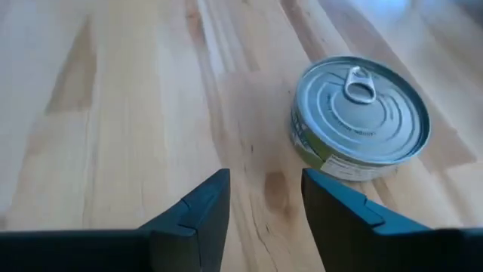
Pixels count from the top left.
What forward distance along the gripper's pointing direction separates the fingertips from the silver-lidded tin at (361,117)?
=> 4.7 cm
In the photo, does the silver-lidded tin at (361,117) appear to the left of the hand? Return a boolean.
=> false
